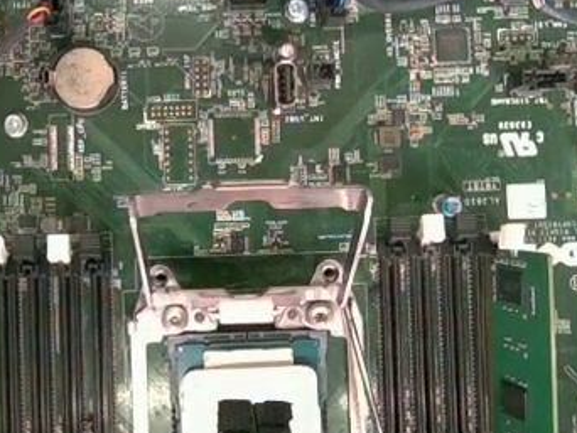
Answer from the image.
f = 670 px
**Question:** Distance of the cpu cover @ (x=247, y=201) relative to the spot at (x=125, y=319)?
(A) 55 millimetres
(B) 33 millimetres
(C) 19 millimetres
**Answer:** A

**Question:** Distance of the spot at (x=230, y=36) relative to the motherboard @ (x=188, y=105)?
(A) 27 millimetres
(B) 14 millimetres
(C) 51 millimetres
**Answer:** A

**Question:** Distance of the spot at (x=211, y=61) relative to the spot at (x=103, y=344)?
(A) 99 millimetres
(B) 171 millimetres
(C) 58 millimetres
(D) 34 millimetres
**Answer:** A

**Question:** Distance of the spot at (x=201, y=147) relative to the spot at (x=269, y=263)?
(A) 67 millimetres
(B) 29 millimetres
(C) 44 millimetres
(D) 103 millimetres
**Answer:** C

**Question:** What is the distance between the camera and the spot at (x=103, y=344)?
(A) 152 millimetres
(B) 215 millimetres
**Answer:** B

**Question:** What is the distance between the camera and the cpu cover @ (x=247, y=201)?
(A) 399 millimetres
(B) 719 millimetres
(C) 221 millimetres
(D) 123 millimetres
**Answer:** C

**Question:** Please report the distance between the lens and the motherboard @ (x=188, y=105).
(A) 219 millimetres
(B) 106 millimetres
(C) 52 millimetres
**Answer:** A

